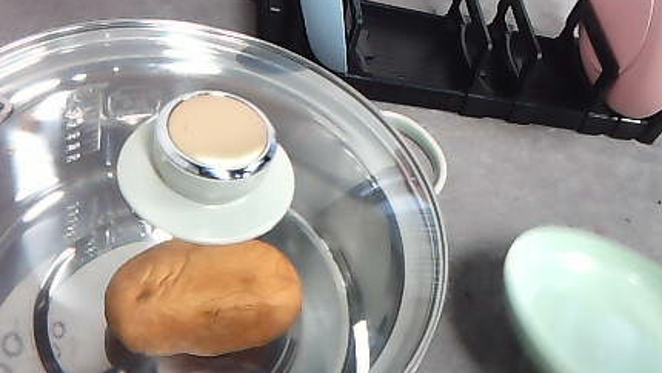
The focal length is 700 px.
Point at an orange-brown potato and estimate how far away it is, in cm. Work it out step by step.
Position in the image: (182, 299)
Endpoints: (105, 298), (300, 298)
Apparent span = 300 - 105 = 195 px
Physical span ≈ 9.4 cm
Distance = focal length · physical span / apparent span = 700 · 9.4 / 195 = 33.7 cm
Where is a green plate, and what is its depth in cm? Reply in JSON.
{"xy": [602, 316], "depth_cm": 51.9}
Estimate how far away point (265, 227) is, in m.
0.290
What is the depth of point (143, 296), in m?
0.337
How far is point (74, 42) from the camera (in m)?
0.344
